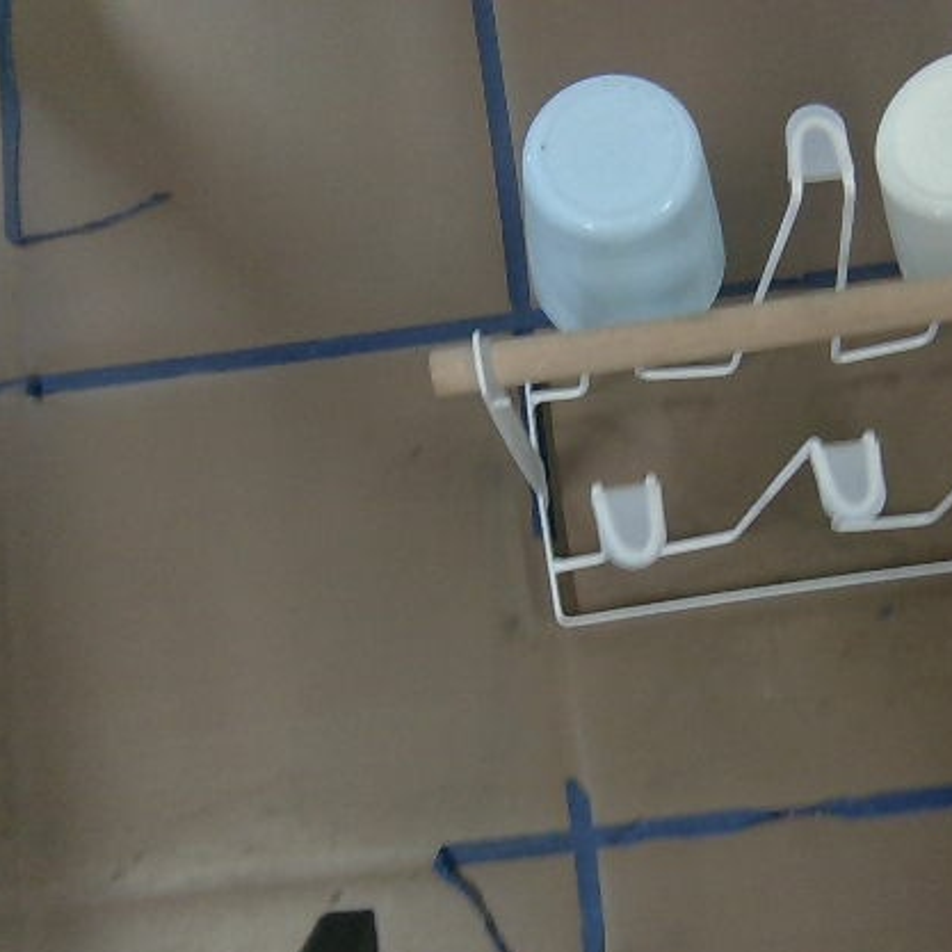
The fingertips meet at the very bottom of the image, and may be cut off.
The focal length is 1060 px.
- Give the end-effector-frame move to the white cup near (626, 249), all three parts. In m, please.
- 0.010 metres to the left / 0.131 metres up / 0.187 metres forward
